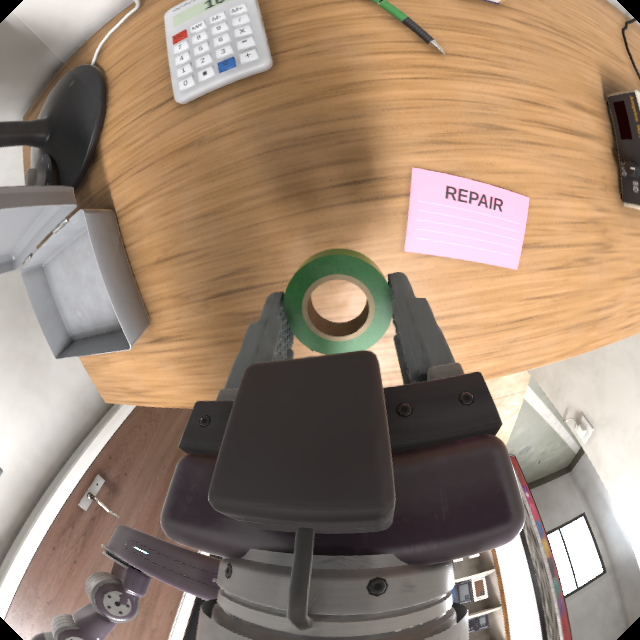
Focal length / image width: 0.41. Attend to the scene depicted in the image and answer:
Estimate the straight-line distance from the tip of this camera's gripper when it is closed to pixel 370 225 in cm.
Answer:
9.9

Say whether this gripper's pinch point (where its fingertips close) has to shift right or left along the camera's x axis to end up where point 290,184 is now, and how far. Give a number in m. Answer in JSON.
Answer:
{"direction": "left", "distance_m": 0.037}

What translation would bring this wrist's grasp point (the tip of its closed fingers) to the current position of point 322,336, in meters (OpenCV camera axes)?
(-0.010, 0.021, -0.003)

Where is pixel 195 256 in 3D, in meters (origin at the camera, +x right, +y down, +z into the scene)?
(-0.128, -0.065, 0.244)

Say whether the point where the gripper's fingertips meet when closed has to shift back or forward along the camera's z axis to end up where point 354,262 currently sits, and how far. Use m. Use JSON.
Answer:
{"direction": "back", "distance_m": 0.024}

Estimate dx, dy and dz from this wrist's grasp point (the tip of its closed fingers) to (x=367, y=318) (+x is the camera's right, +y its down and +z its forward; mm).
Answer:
(16, 10, -11)

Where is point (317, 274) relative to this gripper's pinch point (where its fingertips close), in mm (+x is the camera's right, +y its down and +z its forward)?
(-13, -13, -19)

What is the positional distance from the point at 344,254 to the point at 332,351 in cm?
5.9

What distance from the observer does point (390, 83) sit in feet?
0.514

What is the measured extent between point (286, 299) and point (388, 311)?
2.26 inches

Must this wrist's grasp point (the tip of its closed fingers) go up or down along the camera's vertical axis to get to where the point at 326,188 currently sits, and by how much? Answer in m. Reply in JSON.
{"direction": "up", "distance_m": 0.102}

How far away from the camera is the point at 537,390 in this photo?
1.337m

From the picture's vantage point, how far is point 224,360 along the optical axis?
0.297 metres

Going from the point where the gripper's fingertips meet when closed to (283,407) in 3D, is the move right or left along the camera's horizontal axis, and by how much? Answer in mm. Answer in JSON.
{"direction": "left", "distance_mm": 18}

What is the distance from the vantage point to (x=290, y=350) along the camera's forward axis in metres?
0.145

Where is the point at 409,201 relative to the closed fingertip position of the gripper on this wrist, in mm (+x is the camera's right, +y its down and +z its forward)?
(66, -91, 45)

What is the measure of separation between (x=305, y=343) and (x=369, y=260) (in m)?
0.062

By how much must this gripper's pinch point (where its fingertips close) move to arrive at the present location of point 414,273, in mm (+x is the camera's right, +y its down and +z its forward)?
(77, -32, 74)

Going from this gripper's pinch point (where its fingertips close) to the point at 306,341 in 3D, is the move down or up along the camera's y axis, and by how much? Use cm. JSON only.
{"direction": "down", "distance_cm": 2.4}

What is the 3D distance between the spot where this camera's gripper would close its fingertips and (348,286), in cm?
9.0
